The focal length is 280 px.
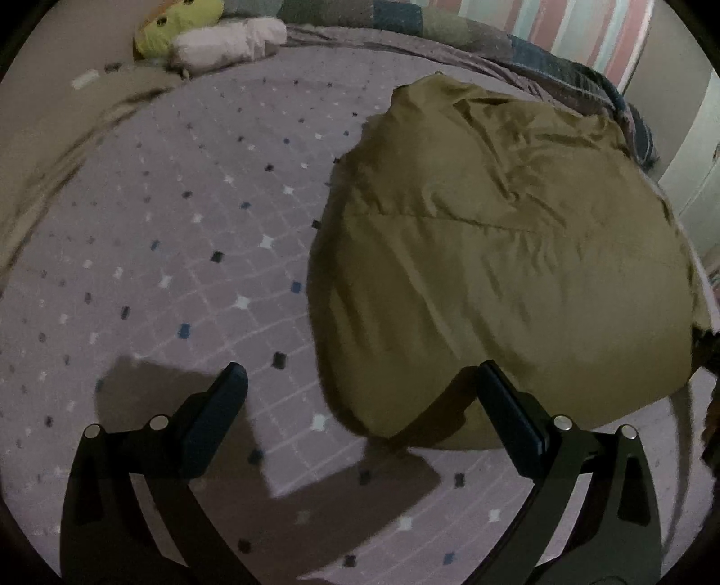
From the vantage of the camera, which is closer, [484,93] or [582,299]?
[582,299]

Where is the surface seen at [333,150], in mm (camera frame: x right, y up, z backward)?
(-27, 141, -264)

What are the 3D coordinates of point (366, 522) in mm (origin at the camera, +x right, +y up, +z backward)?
(4, -121, -106)

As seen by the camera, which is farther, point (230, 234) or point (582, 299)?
point (230, 234)

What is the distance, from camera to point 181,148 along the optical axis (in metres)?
0.252

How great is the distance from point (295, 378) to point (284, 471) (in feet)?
0.171

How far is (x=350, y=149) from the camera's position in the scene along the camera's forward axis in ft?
0.882

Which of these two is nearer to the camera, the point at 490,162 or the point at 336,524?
the point at 336,524

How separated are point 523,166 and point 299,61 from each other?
56.5 cm

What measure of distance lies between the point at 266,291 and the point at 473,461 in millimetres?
164

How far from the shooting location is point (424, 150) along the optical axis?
0.520 feet

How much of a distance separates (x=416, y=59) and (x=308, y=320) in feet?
2.631

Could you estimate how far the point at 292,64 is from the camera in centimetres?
44.4

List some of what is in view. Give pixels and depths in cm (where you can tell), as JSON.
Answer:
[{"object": "patterned bedsheet", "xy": [179, 233], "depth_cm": 18.6}, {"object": "pale rolled cloth", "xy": [228, 42]}, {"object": "olive padded jacket", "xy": [503, 269], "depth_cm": 12.7}, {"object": "yellow-green plush toy", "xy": [179, 22]}]

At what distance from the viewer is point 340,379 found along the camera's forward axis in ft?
0.442

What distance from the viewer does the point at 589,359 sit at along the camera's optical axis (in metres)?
0.106

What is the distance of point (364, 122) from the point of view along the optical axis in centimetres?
31.0

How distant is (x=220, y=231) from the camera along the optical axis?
19.1cm
